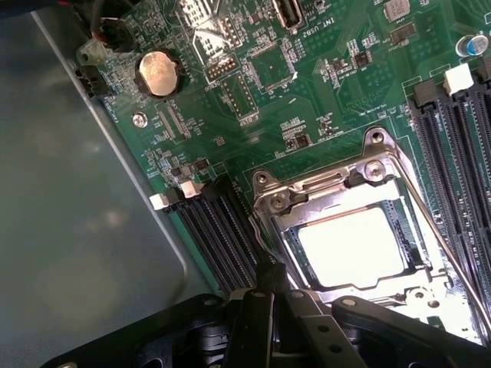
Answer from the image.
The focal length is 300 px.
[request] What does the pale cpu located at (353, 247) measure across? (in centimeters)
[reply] 4.2
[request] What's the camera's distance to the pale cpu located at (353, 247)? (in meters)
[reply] 0.145
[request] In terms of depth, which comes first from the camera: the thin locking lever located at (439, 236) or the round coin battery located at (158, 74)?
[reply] thin locking lever
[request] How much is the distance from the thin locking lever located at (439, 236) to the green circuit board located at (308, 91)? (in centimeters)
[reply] 7.7
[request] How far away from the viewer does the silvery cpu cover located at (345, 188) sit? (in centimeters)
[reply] 13.5
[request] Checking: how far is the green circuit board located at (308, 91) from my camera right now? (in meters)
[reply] 0.129
